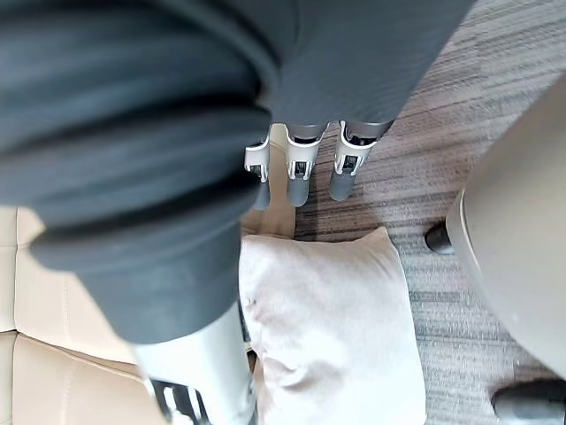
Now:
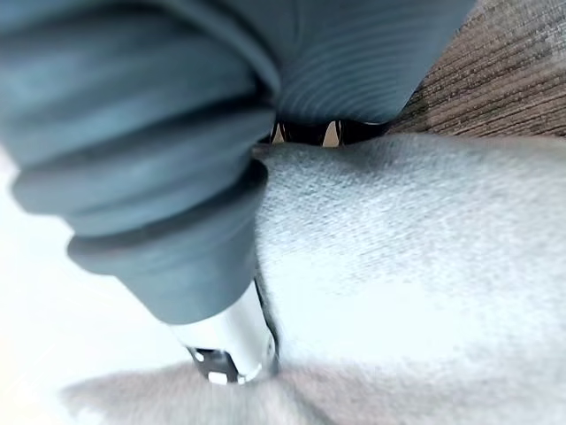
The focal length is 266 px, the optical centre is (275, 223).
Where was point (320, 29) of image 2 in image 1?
on the gripper
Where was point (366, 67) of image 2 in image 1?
on the gripper
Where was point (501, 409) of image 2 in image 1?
[341, 297]
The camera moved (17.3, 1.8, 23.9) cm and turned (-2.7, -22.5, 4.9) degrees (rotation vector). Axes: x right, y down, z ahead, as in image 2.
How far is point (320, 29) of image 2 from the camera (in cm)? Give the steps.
In image 1: it moves with the camera, so can't triangulate
Depth ≈ 6.3 cm
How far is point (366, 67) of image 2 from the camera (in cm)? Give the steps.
In image 1: it moves with the camera, so can't triangulate
Depth ≈ 8.2 cm
